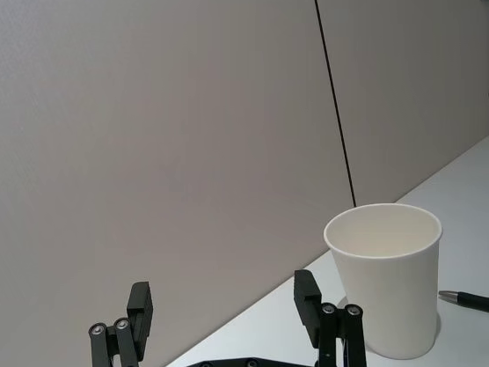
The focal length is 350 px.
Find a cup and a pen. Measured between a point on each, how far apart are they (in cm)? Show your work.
Cup: at (382, 244), depth ≈ 32.2 cm
Pen: at (463, 298), depth ≈ 32.4 cm
Offset across the image ≈ 9.4 cm
Depth offset = 32.4 - 32.2 = 0.2 cm
Total distance = √(offset across the image² + depth offset²) = √(9.4² + 0.2²) = 9.4 cm
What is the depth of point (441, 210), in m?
0.48
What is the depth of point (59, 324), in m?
0.30
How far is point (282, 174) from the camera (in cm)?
41.7
